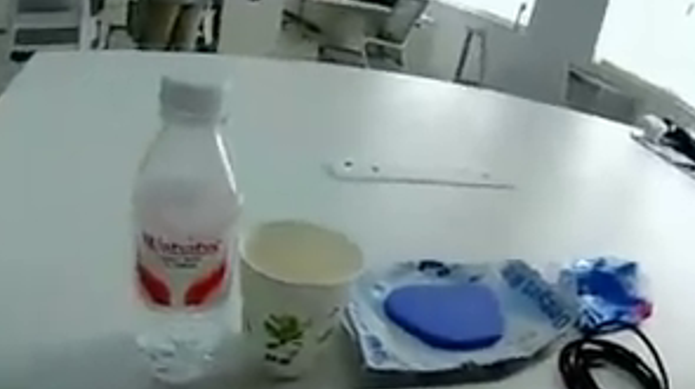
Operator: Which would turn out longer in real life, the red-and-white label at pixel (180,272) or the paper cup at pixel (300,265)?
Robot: the paper cup
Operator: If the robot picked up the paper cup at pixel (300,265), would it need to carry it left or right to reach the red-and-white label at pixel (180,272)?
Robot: left
